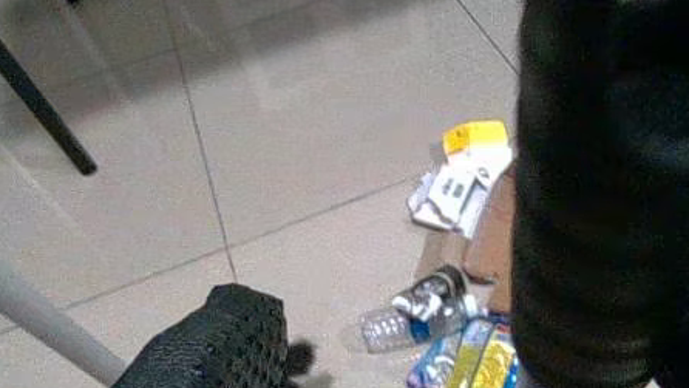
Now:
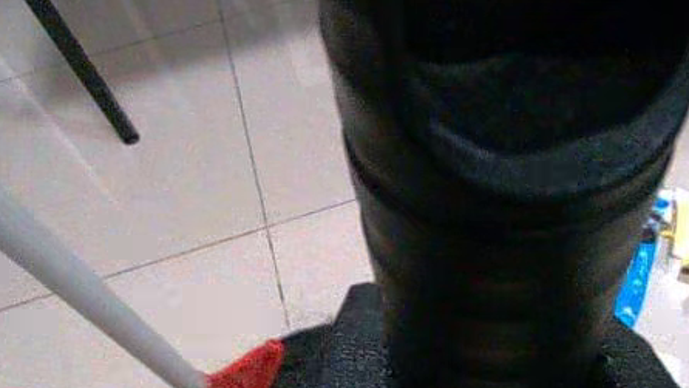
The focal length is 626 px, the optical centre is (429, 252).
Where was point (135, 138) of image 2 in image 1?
[93, 168]
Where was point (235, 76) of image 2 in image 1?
[192, 102]
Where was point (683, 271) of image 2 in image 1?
hidden
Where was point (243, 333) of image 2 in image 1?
hidden
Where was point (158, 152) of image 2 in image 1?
[118, 180]
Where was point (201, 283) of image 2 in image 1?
[165, 307]
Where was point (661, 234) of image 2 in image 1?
hidden
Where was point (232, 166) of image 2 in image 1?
[192, 190]
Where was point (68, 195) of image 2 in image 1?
[29, 228]
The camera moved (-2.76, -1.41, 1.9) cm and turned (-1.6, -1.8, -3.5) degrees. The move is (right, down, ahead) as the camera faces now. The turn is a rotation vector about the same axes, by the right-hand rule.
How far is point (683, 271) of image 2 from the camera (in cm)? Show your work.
Match in image 1: hidden, so can't triangulate
Estimated depth ≈ 78.3 cm
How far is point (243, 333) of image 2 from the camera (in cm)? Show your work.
Match in image 1: hidden, so can't triangulate
Estimated depth ≈ 81.1 cm
